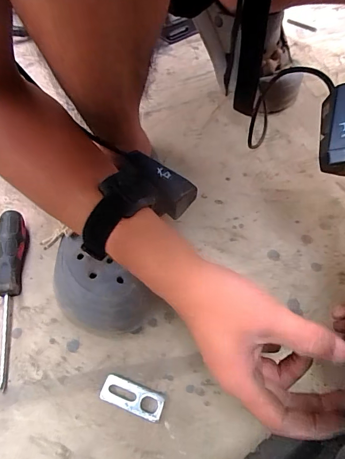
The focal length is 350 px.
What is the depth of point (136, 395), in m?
0.33
